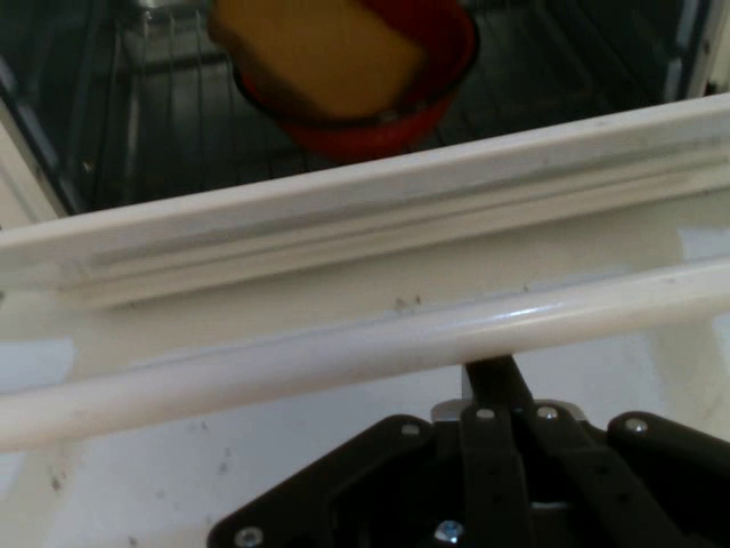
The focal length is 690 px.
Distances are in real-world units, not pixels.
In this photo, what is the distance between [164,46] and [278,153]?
200mm

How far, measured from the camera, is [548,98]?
52.8 cm

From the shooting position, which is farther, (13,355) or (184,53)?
(184,53)

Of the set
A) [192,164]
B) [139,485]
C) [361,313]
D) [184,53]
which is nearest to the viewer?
[139,485]

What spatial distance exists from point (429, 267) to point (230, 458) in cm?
17.6

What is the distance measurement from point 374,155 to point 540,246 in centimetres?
12.9

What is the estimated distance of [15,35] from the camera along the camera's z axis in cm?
38.1

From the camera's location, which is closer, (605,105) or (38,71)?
(38,71)

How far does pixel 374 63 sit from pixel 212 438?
0.258 metres

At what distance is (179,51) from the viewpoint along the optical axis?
1.990 ft

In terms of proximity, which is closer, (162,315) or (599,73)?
(162,315)

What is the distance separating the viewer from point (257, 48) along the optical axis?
42.7 cm

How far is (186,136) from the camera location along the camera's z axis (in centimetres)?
53.0

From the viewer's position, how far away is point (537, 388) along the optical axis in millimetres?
394

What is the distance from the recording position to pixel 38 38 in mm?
415

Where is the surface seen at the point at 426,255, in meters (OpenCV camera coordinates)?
(0.041, -0.012, 0.469)

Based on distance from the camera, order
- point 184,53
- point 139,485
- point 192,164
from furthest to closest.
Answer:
point 184,53
point 192,164
point 139,485

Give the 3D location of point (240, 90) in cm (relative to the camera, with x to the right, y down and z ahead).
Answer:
(-7.6, -11.1, 42.2)

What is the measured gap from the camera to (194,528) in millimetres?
366

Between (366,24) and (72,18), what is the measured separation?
20.9cm

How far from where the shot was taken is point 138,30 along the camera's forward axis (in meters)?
0.626

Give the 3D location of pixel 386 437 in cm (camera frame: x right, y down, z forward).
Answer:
(0.4, 3.1, 13.1)
